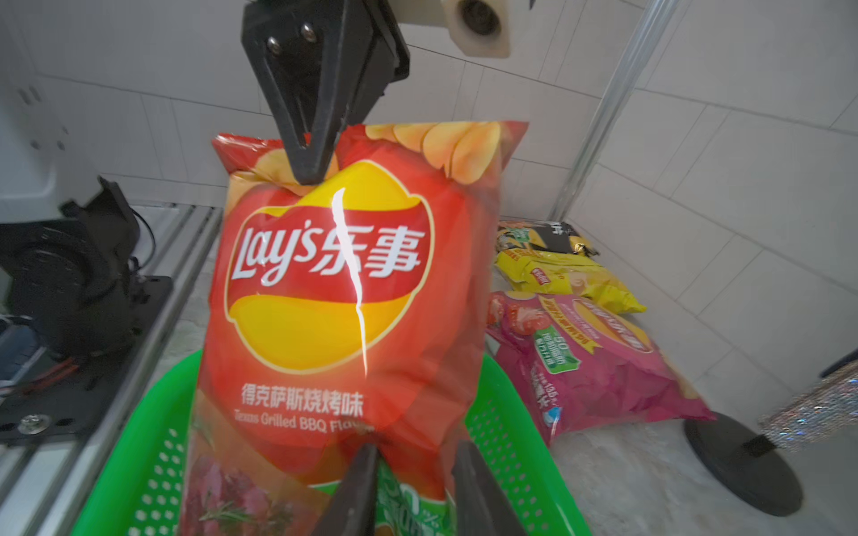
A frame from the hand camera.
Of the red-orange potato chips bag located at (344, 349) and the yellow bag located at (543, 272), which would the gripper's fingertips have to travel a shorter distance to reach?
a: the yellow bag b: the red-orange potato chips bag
b: the red-orange potato chips bag
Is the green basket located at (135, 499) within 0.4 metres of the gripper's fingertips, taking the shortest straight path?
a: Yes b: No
a: Yes
